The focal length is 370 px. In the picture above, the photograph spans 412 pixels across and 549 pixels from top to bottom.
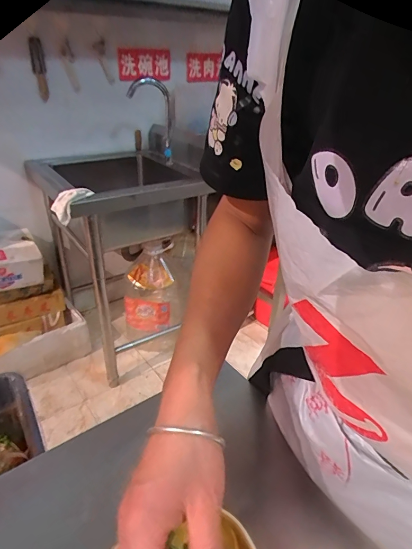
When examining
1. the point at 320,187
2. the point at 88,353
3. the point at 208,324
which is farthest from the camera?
the point at 88,353

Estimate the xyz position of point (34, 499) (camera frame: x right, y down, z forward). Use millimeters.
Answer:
(-162, 213, 352)

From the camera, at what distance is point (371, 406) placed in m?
0.214

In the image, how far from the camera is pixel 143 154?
164.1 cm

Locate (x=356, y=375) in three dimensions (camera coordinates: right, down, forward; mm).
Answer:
(87, 59, 215)

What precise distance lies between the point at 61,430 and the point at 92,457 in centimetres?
98.6

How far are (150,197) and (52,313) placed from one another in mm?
601

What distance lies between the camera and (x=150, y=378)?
1485 millimetres

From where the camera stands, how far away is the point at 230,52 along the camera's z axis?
263 mm

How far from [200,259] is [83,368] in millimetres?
1330

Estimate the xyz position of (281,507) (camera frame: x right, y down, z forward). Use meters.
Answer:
(0.074, 0.228, 0.364)

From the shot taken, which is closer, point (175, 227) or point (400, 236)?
point (400, 236)

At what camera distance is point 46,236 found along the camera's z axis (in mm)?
1537

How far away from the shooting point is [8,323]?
142.3cm

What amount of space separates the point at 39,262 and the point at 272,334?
122.6cm

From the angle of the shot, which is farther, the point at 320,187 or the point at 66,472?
the point at 66,472

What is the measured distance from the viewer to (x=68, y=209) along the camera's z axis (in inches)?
41.50

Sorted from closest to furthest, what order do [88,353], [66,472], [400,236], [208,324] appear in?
[400,236] < [208,324] < [66,472] < [88,353]

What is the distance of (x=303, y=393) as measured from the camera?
0.321 m

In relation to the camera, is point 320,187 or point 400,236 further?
point 320,187

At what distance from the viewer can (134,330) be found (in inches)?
68.87

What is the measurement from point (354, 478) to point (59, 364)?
4.616ft

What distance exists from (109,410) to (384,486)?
4.079ft
